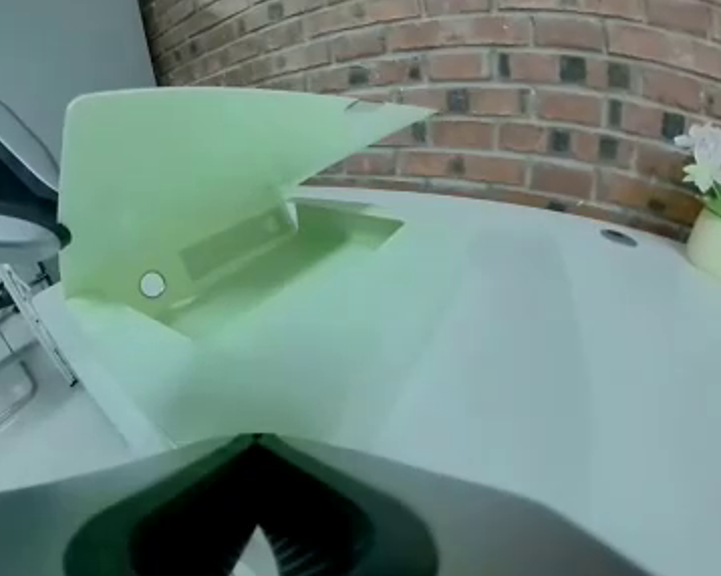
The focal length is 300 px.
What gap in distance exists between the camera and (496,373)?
23.0 cm

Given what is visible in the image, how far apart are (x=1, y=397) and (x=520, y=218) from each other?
2104 mm

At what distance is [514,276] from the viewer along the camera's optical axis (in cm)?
34.6

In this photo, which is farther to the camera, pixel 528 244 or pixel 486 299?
pixel 528 244

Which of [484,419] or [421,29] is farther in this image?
[421,29]

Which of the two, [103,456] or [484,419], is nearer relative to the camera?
[484,419]

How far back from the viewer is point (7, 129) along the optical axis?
0.224 ft

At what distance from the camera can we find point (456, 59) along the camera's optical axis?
47.6cm

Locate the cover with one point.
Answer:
[186,176]

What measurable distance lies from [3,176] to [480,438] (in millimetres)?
304

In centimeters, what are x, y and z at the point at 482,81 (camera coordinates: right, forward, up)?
(23.1, 48.3, 34.4)

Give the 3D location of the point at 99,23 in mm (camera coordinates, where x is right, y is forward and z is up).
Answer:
(-594, 426, 710)

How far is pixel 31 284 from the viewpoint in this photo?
438 millimetres

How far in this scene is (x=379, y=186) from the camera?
658 millimetres

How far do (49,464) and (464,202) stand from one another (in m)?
1.521

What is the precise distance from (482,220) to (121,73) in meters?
0.923

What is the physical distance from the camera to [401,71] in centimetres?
51.9

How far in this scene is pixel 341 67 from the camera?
54.8 centimetres
